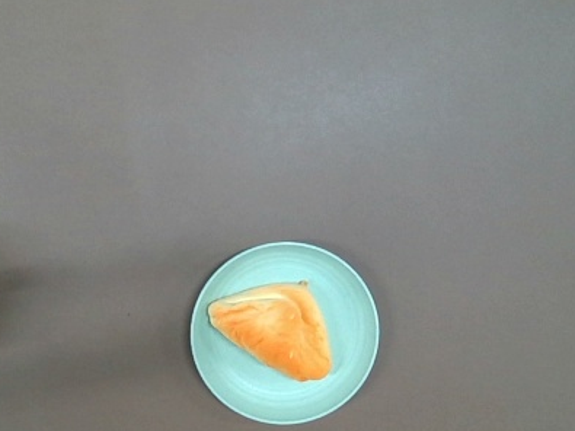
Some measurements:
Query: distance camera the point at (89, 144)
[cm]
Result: 57.8 centimetres
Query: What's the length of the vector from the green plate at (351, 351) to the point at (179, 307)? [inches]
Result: 7.5 inches
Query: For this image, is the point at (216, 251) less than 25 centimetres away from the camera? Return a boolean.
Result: False
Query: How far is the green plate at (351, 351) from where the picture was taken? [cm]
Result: 60.5 centimetres
